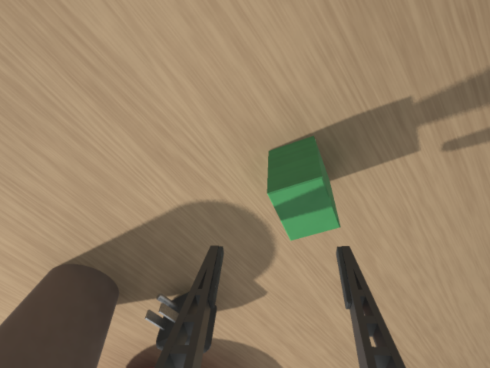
1. How far in front of the tool tip does the block sit along the tool axis, ignoring sideways offset? Roughly is fine.
1 cm
2. Which direction and how far sideways to align the fingertips with the block? Roughly is fine.
1 cm to the right
